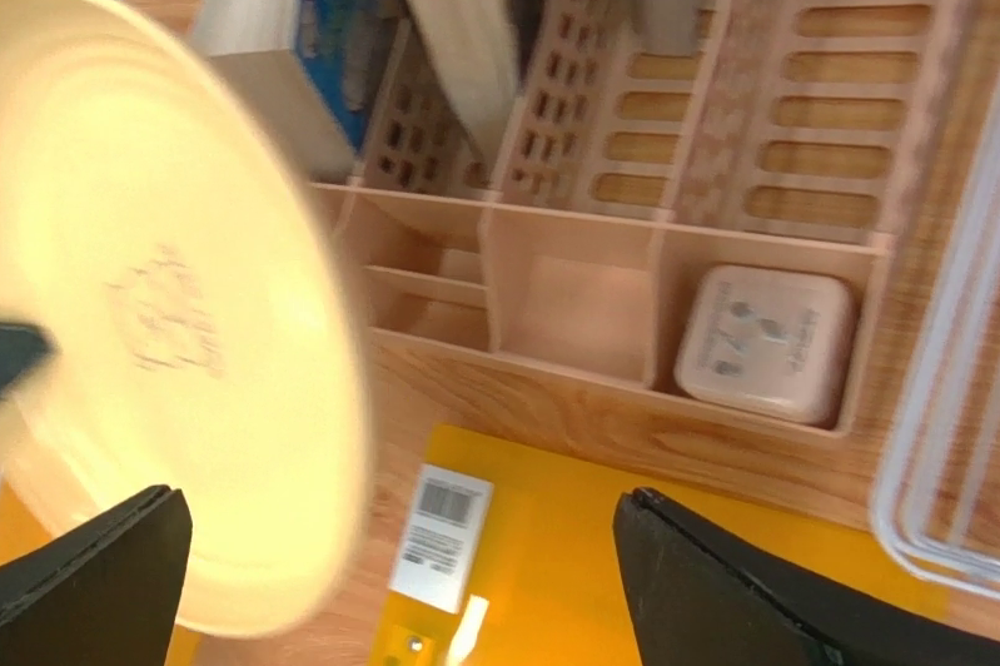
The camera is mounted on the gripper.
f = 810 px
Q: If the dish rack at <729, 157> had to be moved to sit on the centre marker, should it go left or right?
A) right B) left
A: B)
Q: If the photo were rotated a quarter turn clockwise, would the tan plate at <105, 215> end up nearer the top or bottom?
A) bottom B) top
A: B)
